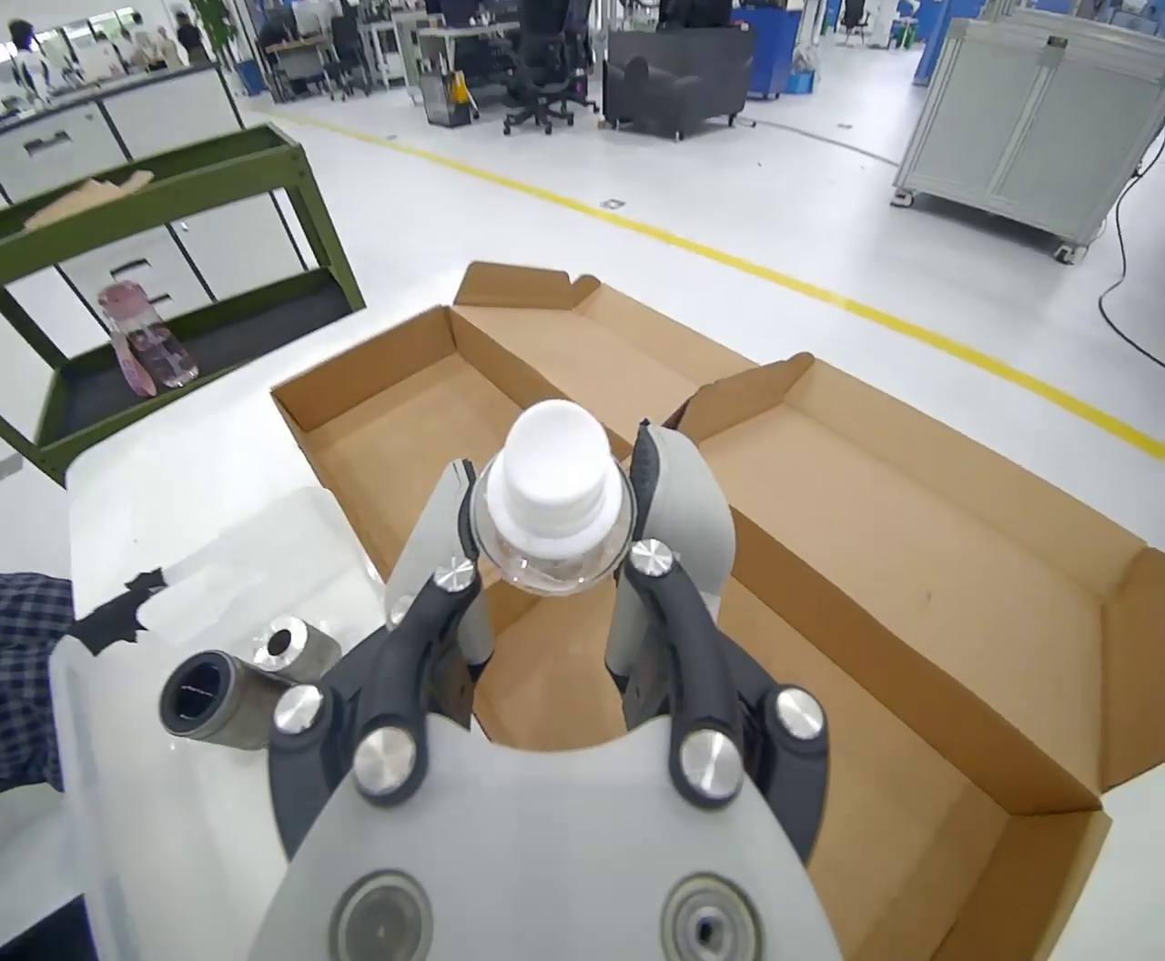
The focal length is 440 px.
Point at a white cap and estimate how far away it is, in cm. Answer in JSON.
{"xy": [552, 485], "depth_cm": 8.4}
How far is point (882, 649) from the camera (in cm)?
25.9
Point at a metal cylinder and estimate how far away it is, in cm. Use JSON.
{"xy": [207, 709], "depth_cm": 25.0}
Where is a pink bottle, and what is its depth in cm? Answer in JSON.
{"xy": [167, 361], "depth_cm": 87.2}
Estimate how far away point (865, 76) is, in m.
4.345
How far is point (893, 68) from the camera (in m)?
4.426
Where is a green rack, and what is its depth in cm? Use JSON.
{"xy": [91, 401], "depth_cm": 87.1}
